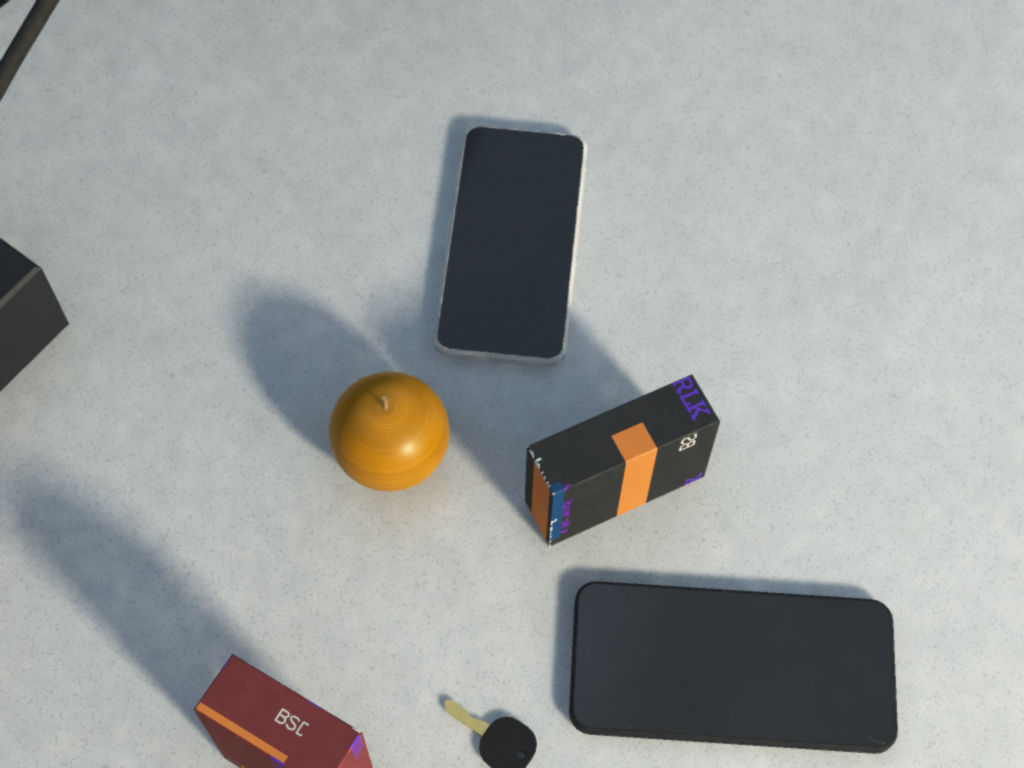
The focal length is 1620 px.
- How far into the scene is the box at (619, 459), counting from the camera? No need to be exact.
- 75 centimetres
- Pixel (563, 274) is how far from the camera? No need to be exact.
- 87 centimetres
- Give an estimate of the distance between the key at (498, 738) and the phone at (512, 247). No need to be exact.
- 27 centimetres
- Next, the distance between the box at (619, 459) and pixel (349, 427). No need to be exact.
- 13 centimetres
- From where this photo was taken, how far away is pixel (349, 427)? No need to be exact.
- 78 centimetres
